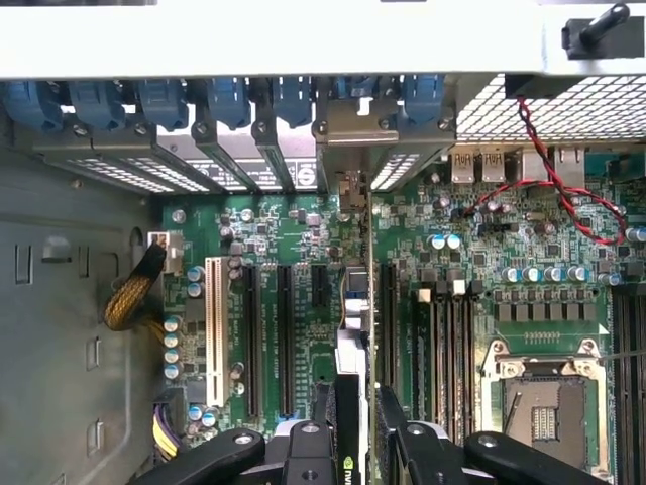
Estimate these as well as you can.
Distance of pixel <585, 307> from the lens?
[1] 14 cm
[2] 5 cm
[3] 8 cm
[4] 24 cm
4
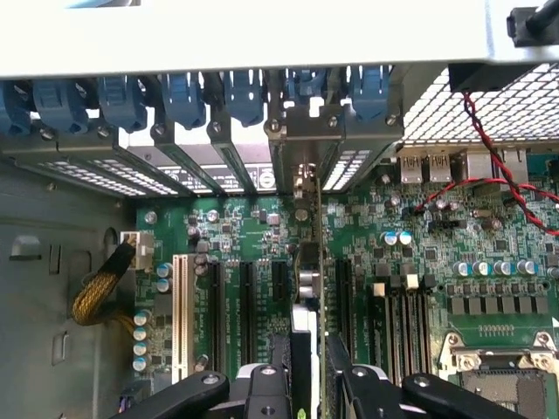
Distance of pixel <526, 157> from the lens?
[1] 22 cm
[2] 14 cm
1
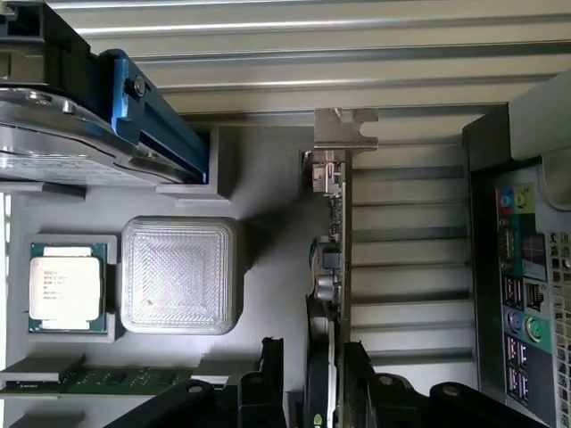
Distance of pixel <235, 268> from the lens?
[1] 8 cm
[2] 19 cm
1
